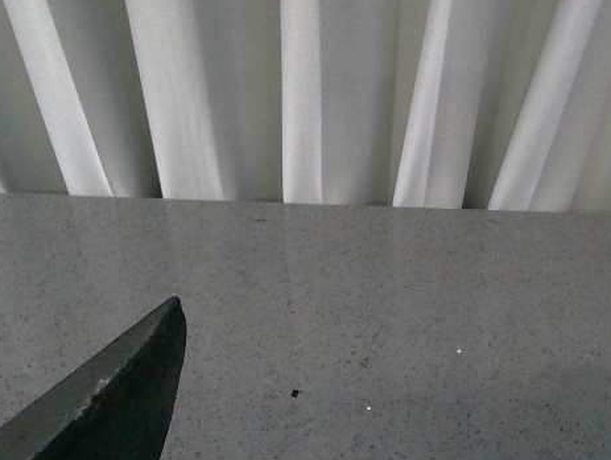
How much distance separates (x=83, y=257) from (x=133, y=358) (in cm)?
54.4

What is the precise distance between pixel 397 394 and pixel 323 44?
1.114 feet

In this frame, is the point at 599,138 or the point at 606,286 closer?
the point at 606,286

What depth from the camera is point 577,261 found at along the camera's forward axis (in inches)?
21.48

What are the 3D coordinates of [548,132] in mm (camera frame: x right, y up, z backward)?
(268, 107, -555)

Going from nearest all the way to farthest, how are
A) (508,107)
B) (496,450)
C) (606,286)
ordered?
(496,450), (606,286), (508,107)

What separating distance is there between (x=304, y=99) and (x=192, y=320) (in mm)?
254

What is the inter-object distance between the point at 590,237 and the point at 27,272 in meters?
0.614

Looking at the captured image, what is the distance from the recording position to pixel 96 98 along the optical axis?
602mm

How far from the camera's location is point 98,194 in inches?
27.04

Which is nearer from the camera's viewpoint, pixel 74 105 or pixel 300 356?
pixel 300 356

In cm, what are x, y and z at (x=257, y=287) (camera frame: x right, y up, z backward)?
(-4.6, -5.6, -53.1)

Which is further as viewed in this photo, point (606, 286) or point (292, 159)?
point (292, 159)

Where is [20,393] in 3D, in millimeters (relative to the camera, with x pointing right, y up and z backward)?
(-223, -128, -438)

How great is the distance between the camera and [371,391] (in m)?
0.421

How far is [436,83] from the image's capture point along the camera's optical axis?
1.734ft

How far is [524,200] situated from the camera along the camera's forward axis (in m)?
0.621

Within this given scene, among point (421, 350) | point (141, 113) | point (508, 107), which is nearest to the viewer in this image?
point (421, 350)

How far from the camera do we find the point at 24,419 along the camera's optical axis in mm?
72

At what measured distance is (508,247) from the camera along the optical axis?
0.569 m

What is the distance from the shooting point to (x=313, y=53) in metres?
0.529

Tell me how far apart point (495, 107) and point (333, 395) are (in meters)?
0.369

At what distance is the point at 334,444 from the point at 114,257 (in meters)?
0.325
